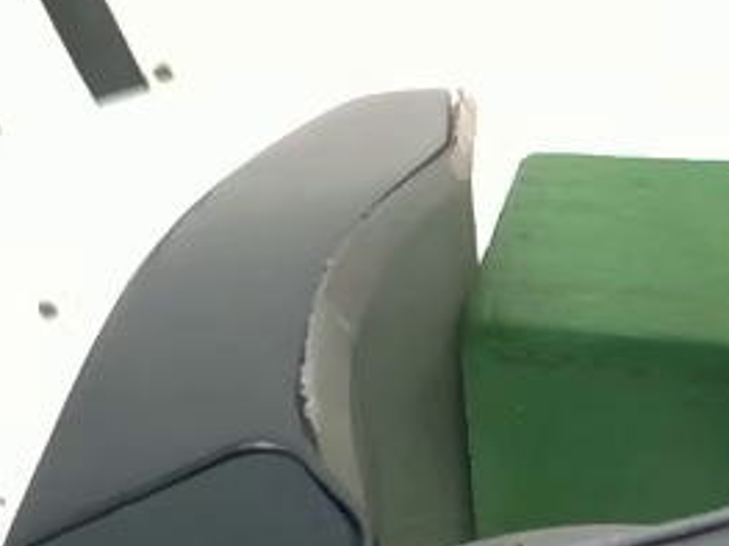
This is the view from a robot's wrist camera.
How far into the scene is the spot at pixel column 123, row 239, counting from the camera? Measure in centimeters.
I'd estimate 35.3 cm.
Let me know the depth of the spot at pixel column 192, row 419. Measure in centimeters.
Around 7.9 cm.
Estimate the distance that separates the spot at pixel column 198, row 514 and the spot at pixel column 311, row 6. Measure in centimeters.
Roughly 23.7 cm.
